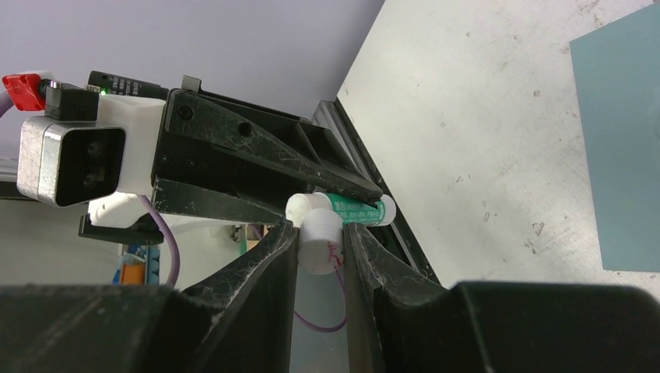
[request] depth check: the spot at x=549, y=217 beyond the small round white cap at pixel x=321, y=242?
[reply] Yes
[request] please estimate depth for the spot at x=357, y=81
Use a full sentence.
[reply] The z-distance from the camera to the spot at x=357, y=81 is 663 mm.
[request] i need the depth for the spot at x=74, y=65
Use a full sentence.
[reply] The spot at x=74, y=65 lies at roughly 574 mm from the camera.
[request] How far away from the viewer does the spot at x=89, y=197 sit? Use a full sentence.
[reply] Along the camera's viewing axis, the spot at x=89, y=197 is 184 mm out.
